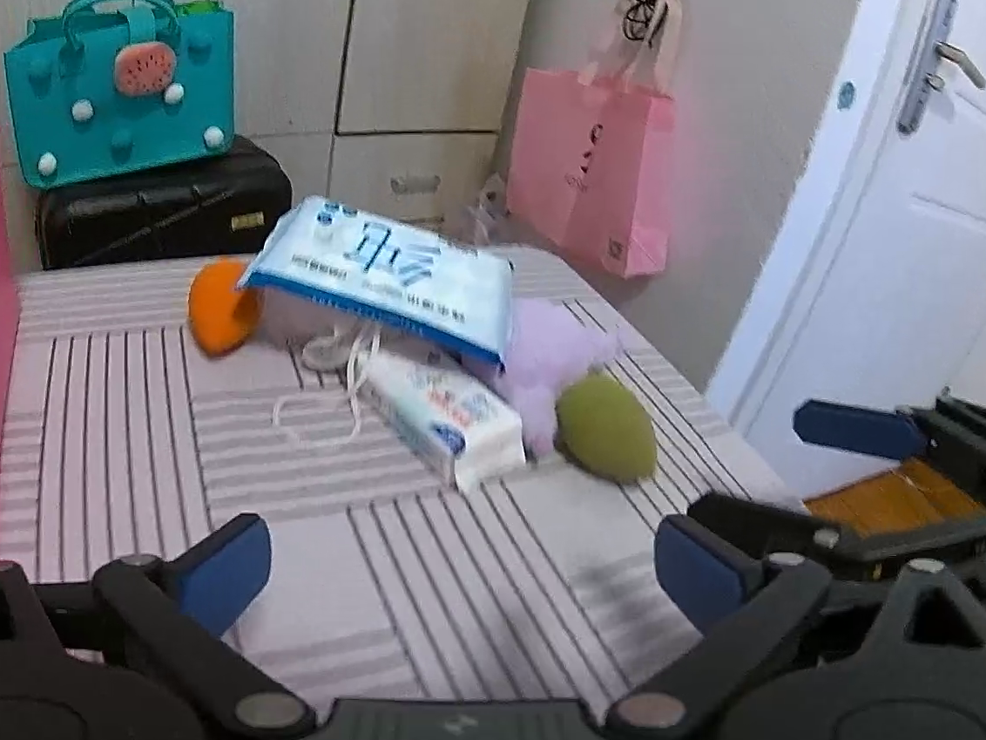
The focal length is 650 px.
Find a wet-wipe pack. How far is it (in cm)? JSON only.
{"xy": [399, 274], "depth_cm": 29.9}
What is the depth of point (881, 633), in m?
0.07
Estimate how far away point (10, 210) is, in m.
0.81
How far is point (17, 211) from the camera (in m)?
0.82
